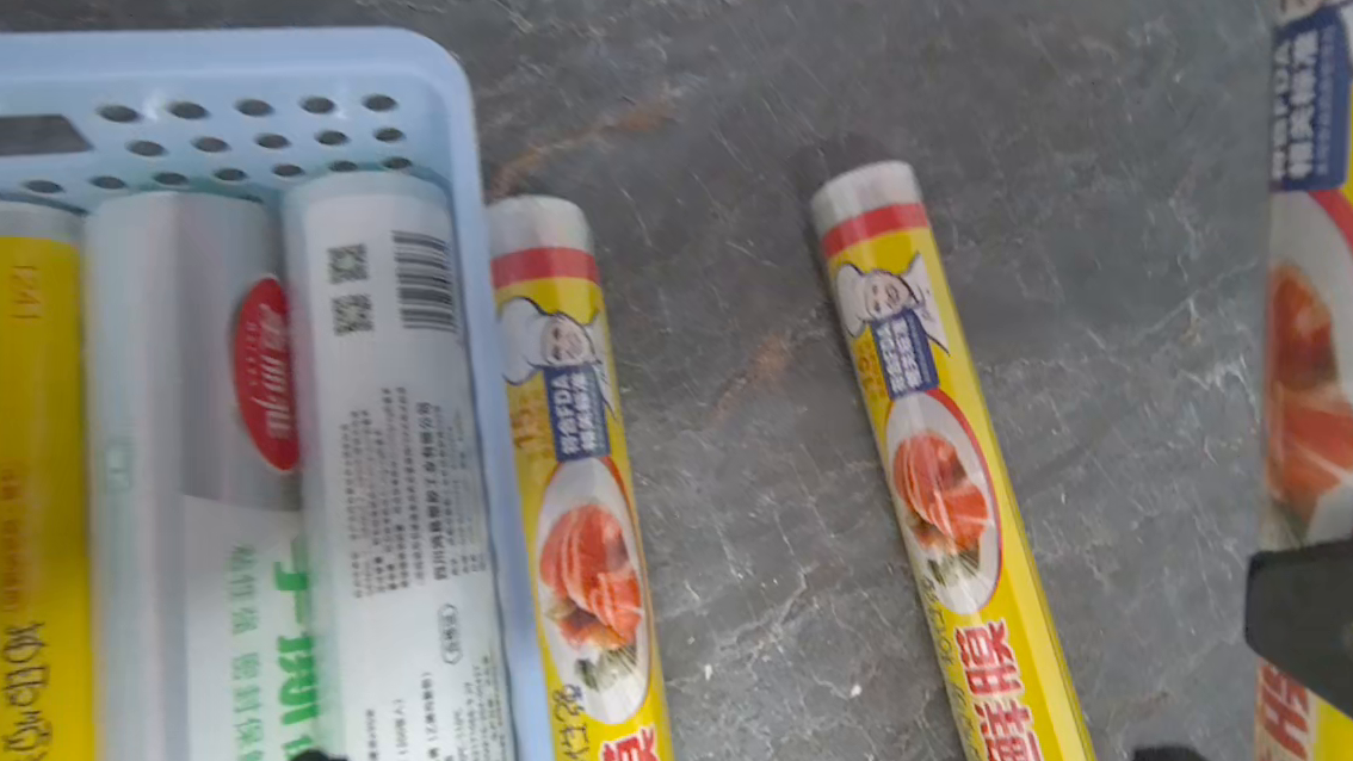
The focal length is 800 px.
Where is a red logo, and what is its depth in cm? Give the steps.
Pixel: (261, 319)
Edges: (255, 284), (269, 464)
Size in pixels = √((269 - 255)² + (464 - 284)²) = 181 px
Actual size ≈ 4.7 cm
Distance from the camera = focal length × actual size / size in pixels = 800 × 4.7 / 181 = 20.8 cm
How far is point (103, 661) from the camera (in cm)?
19.5
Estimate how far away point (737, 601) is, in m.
0.273
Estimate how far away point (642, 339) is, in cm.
28.6
